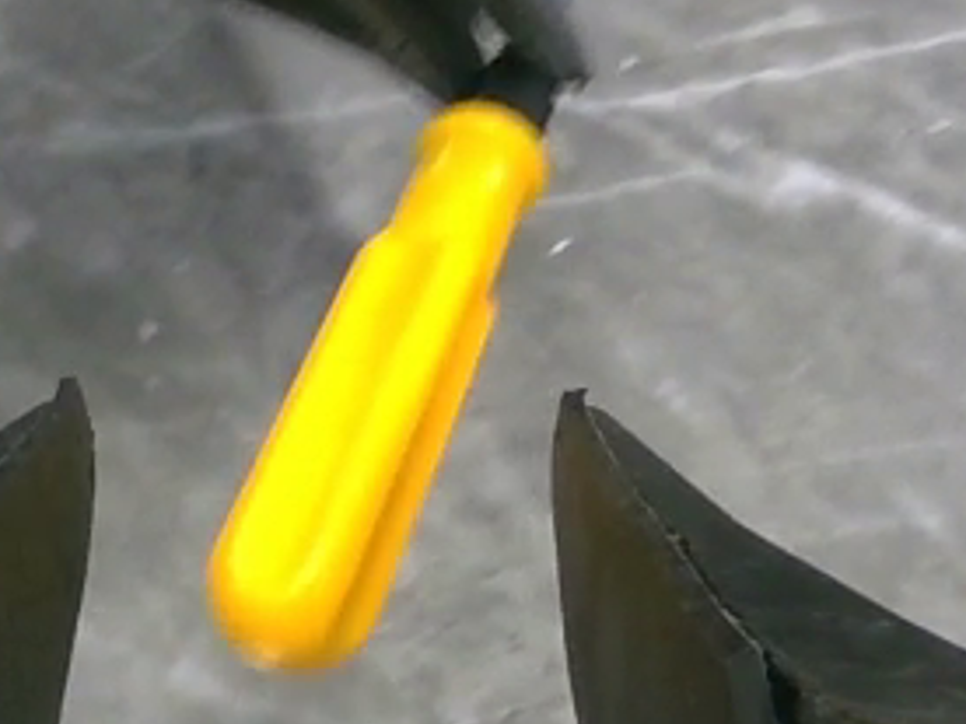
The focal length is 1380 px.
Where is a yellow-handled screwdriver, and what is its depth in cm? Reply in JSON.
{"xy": [320, 522], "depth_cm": 14.4}
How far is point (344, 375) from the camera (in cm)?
15.8
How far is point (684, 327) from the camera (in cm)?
29.6
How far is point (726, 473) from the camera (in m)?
0.28
